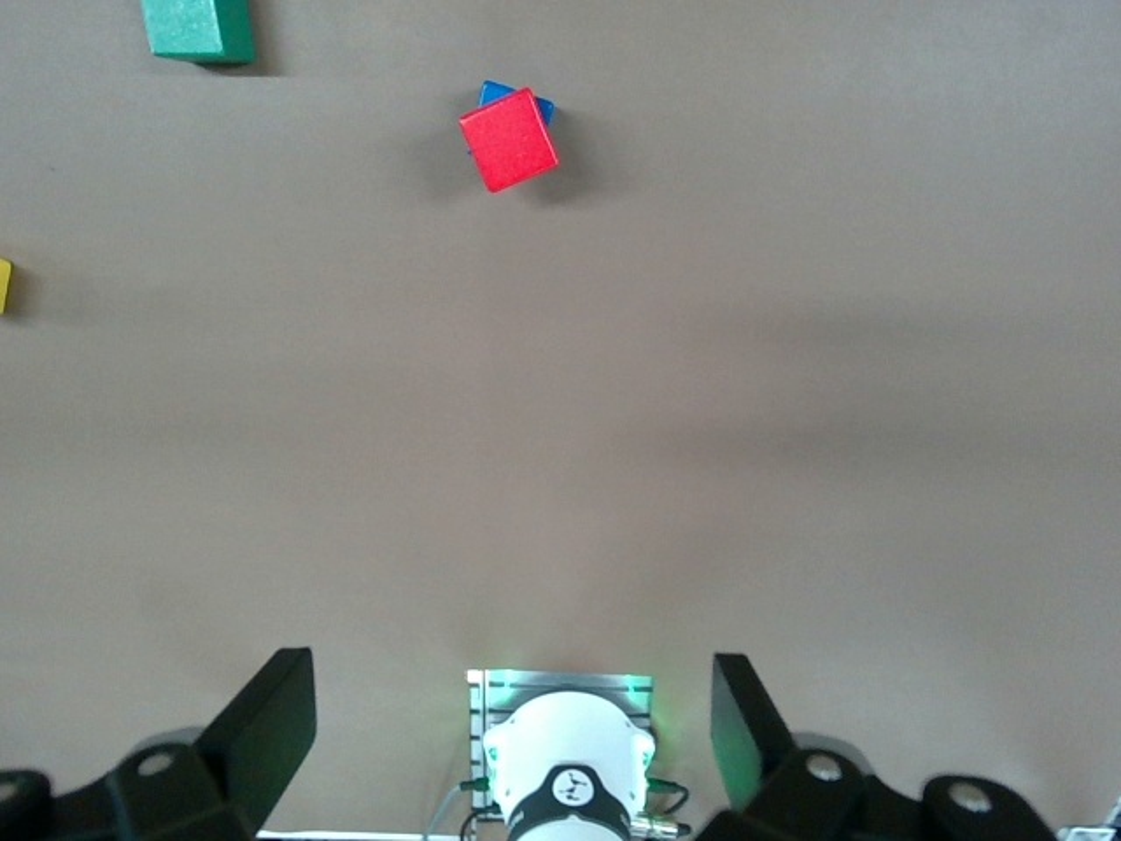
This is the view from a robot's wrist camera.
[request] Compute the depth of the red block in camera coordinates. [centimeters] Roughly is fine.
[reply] 43 cm
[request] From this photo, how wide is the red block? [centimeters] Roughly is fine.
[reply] 5 cm
